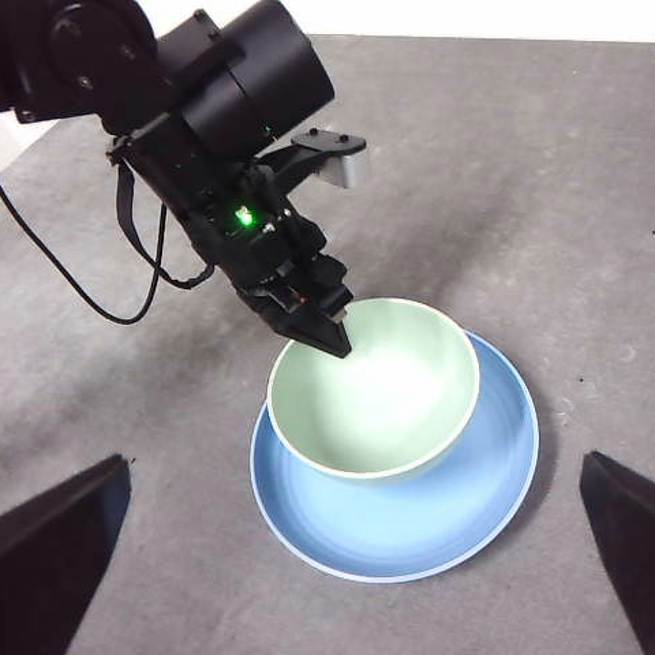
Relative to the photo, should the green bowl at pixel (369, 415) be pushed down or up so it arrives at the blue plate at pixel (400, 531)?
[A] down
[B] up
[A]
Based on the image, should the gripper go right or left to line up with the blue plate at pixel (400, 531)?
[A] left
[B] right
[B]
